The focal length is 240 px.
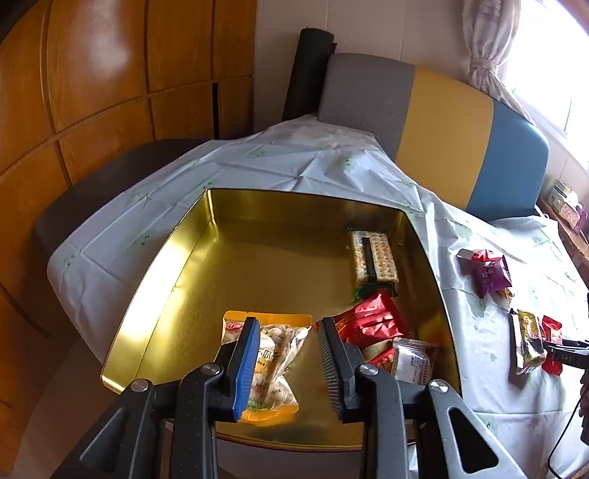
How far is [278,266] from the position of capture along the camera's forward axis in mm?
273

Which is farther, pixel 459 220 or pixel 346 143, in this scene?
pixel 346 143

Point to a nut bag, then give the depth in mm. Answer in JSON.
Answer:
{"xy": [273, 362], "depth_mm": 168}

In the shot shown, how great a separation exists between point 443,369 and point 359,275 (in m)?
0.126

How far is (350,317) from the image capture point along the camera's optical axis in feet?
0.634

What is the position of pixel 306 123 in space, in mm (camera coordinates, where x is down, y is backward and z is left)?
(-442, -835, -46)

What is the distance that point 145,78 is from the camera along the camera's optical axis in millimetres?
584

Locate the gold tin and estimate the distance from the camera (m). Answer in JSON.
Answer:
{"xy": [170, 284], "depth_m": 0.232}

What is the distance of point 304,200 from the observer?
12.24 inches

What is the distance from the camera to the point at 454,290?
0.862 feet

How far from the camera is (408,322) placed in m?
0.224

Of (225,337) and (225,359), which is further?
(225,337)

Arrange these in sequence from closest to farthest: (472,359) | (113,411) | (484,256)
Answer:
(113,411), (472,359), (484,256)

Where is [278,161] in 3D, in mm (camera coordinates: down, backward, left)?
(-167, -492, 33)

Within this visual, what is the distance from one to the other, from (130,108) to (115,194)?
44.5cm

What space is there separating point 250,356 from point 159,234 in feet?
0.960

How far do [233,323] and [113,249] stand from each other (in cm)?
23.4

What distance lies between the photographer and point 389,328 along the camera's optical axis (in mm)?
182

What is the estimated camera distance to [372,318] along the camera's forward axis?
0.188m
